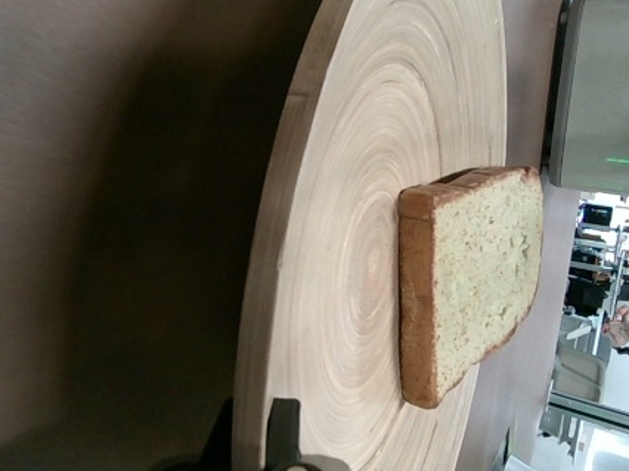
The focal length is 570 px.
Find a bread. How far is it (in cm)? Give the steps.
Location: (473, 223)
Edge pixels: (469, 171), (473, 366)
Apparent size = √((473 − 469)² + (366 − 171)²) = 195 px
Physical size ≈ 10.9 cm
Distance from the camera = focal length × physical size ÷ apparent size = 570 × 10.9 ÷ 195 = 31.9 cm
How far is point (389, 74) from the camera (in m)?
0.230
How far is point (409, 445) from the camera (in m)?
0.305
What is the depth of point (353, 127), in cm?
21.0
